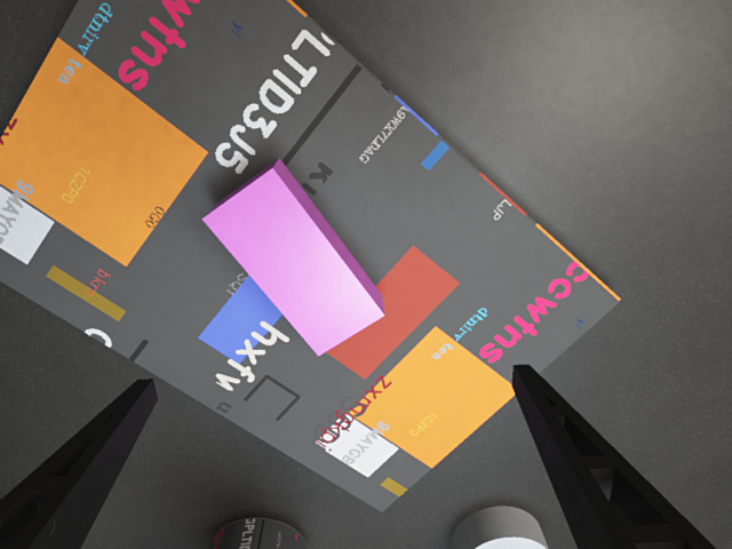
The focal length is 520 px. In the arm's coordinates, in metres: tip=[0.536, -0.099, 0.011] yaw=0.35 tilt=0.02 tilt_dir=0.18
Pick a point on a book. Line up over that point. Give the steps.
Book: at (373, 169)
Where the gripper would land: (339, 275)
Offset right in the picture ≈ 0.015 m
Offset up in the picture ≈ 0.034 m
Picture right, in the arm's axes = (cos(yaw), sin(yaw)) = (cos(0.35), sin(0.35)) = (0.939, 0.343)
Picture up, in the arm's axes = (-sin(yaw), cos(yaw)) = (-0.343, 0.939)
Move = offset right × picture right + offset up × picture up = 0.015 × (0.939, 0.343) + 0.034 × (-0.343, 0.939) = (0.002, 0.037) m
Goal = tip + move = (0.536, -0.099) + (0.002, 0.037) = (0.538, -0.062) m
Distance to move = √(0.002² + 0.037²) = 0.037 m
Lined up already (within 0.02 m)? 0.037 ≥ 0.02, so no
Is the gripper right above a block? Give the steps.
Block: at (296, 257)
Where the gripper would land: (339, 275)
Offset right in the picture ≈ -0.014 m
Offset up in the picture ≈ 0.007 m
Picture right, in the arm's axes = (cos(yaw), sin(yaw)) = (cos(0.35), sin(0.35)) = (0.939, 0.343)
Picture up, in the arm's axes = (-sin(yaw), cos(yaw)) = (-0.343, 0.939)
Move = offset right × picture right + offset up × picture up = -0.014 × (0.939, 0.343) + 0.007 × (-0.343, 0.939) = (-0.016, 0.002) m
Goal = tip + move = (0.536, -0.099) + (-0.016, 0.002) = (0.520, -0.097) m
Distance to move = √((-0.016)² + 0.002²) = 0.016 m
Lined up (within 0.02 m)? 0.016 < 0.02, so yes
